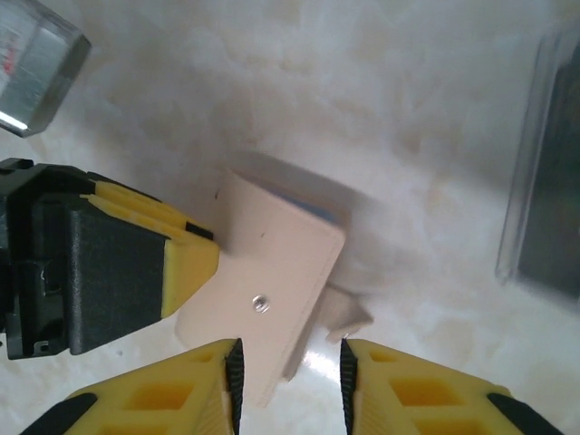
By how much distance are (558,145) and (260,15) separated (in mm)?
160

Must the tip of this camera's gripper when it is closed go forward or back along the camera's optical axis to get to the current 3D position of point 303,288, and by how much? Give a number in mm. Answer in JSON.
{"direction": "forward", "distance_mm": 75}

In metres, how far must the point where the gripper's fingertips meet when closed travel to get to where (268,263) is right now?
0.084

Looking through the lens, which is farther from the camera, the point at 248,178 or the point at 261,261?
the point at 248,178

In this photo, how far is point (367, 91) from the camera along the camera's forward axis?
176mm

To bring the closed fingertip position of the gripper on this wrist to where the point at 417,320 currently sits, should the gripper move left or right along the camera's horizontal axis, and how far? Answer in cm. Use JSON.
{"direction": "right", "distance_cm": 6.2}

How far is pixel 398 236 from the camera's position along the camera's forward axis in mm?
175

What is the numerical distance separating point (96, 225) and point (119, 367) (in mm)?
173

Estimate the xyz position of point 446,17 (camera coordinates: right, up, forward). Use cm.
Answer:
(7.1, 9.3, 16.1)

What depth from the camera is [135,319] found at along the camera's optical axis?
0.470 feet

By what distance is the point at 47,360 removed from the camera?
0.284m

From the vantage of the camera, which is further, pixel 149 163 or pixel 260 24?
pixel 149 163

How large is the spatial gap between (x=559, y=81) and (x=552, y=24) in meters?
0.023

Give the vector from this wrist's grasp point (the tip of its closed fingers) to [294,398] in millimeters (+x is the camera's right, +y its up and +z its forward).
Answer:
(2, -66, 109)

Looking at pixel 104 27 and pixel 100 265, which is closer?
pixel 100 265

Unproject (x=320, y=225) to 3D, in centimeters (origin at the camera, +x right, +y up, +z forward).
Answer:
(1.4, -0.2, 16.3)

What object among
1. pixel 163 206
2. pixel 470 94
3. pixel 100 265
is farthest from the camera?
pixel 163 206

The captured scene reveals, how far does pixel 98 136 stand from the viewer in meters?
0.247

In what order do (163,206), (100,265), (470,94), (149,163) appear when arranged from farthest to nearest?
(149,163) > (163,206) > (470,94) > (100,265)

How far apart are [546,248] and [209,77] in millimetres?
194

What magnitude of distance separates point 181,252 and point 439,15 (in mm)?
156

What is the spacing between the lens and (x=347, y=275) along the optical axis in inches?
7.33

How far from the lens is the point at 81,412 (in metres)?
0.059

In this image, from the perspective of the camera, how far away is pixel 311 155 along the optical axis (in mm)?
189

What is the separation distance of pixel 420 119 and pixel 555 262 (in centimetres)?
8.6

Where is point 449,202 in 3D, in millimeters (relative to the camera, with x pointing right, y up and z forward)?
(74, 9, 165)

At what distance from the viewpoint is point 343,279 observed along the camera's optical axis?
0.187 m
